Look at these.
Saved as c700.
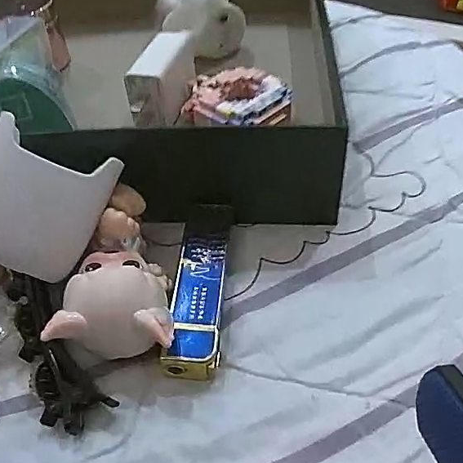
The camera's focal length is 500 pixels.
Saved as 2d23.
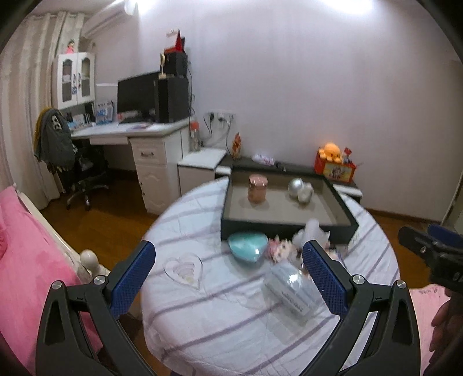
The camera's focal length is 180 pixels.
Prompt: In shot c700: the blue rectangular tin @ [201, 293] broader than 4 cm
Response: no

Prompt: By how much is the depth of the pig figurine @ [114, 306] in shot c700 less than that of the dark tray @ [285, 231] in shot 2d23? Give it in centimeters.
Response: 12.9 cm

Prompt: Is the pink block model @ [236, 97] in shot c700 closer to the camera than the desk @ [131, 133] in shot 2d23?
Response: yes

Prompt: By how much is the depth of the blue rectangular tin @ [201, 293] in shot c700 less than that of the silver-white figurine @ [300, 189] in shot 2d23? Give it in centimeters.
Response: 23.0 cm

